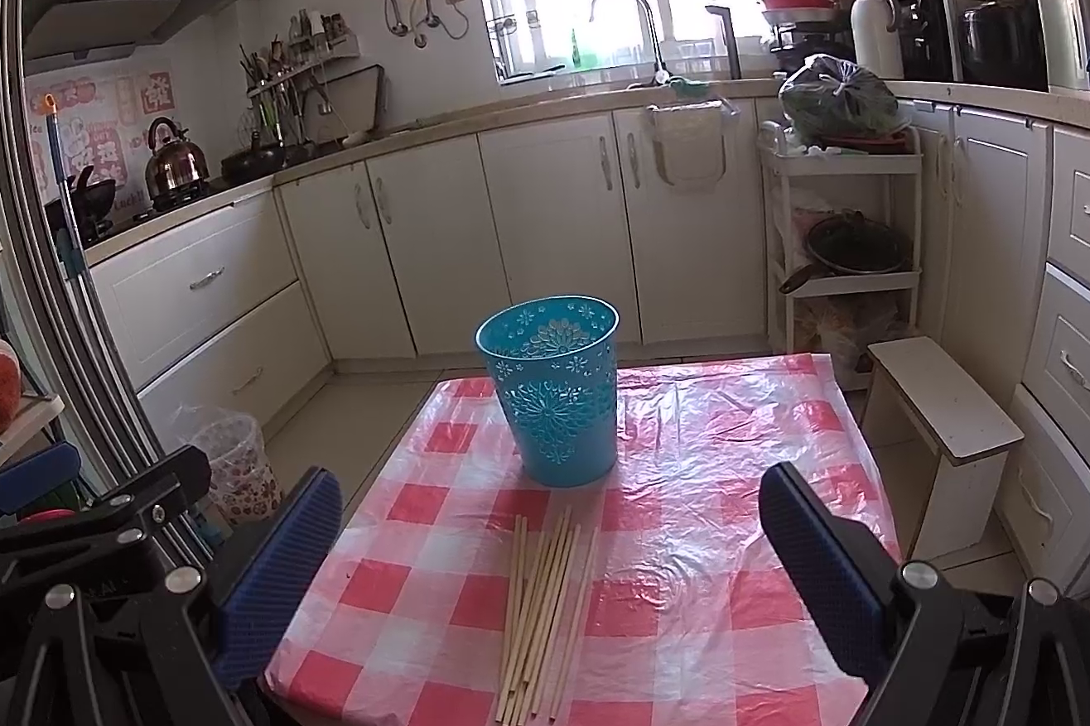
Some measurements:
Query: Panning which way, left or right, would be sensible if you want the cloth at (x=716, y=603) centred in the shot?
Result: right
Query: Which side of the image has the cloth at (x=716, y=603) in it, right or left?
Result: right
